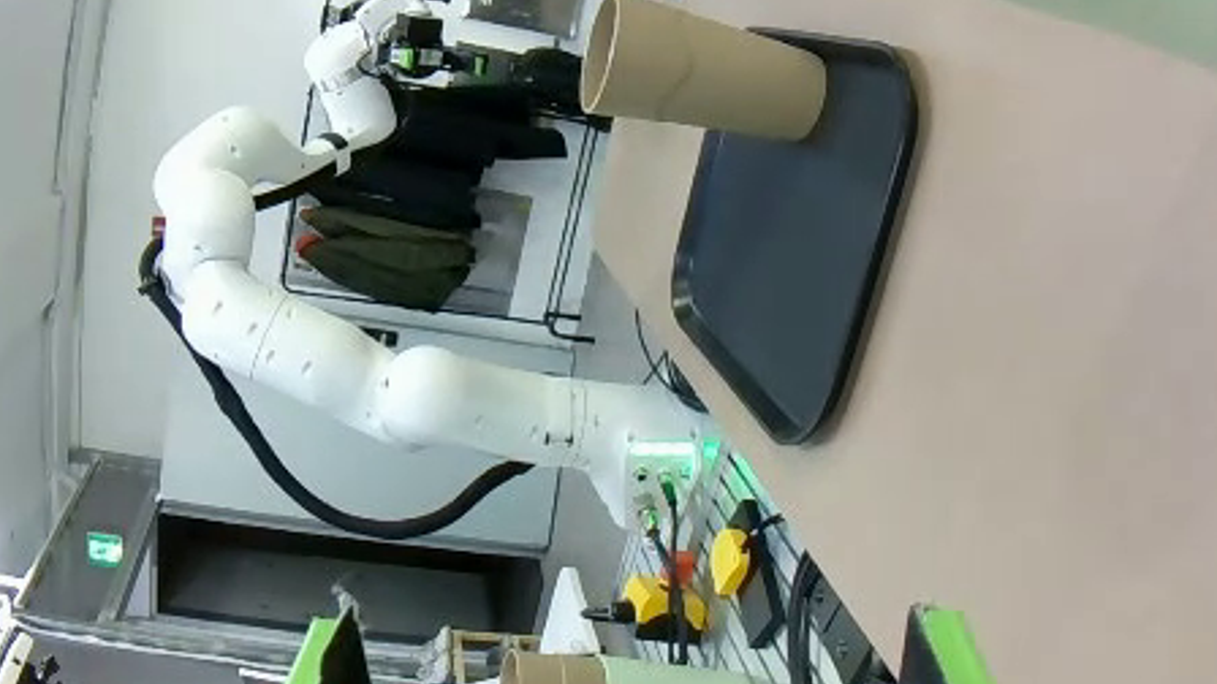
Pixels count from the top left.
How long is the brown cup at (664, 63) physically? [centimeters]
16.8 cm
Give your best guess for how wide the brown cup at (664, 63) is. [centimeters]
7.0 cm
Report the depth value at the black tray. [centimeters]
69.7 cm
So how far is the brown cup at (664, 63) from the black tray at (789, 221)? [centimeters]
15.2 cm
